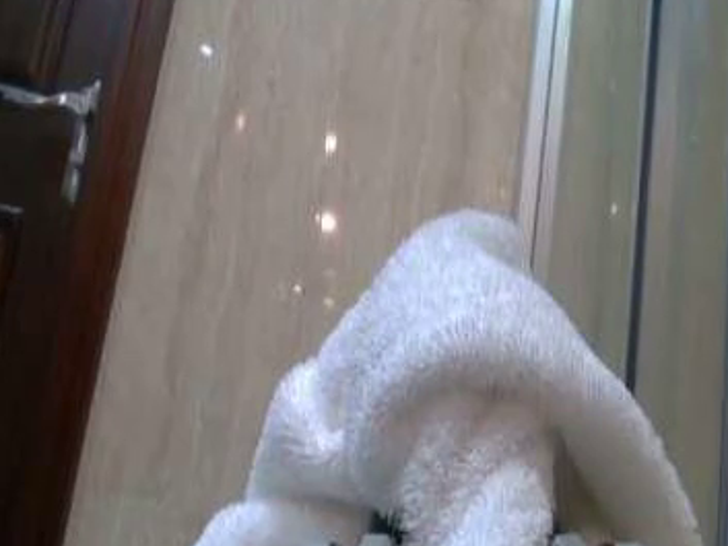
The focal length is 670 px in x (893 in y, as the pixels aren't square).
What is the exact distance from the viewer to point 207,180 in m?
0.931

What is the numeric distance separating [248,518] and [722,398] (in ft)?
1.134

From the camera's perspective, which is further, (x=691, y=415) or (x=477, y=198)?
(x=477, y=198)

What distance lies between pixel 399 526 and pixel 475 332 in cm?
4.6

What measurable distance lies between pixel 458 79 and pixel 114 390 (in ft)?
1.862

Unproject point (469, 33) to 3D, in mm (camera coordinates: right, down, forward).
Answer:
(160, -267, 987)

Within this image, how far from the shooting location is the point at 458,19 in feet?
3.254

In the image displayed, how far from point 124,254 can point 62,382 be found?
14.3 cm

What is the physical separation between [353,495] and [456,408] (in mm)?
40

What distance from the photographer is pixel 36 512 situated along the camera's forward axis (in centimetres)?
81.9

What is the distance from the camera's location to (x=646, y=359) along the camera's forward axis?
0.487 m

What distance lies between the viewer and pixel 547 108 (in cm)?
93.4

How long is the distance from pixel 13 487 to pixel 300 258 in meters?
0.457

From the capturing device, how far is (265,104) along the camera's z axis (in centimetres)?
95.6

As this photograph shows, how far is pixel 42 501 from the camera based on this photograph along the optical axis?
2.695 feet

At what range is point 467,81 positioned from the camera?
971 mm

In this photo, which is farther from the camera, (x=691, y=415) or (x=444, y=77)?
(x=444, y=77)

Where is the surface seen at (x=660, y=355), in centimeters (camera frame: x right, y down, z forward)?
(22.3, 4.6, 47.6)

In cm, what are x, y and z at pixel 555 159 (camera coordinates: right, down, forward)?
(26.8, -11.9, 90.5)

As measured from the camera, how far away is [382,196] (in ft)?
3.054
